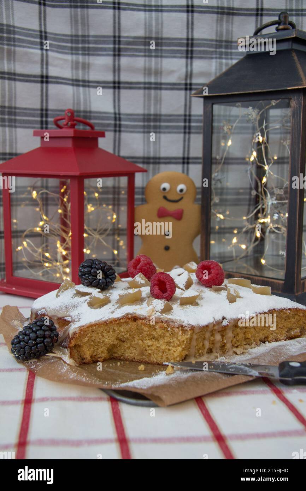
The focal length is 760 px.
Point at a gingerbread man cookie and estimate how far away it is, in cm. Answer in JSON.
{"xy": [174, 219], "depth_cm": 71.4}
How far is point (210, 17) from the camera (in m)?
0.764
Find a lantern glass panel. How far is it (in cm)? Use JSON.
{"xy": [250, 186], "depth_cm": 66.5}
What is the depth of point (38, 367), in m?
0.516
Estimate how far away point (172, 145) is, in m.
0.785
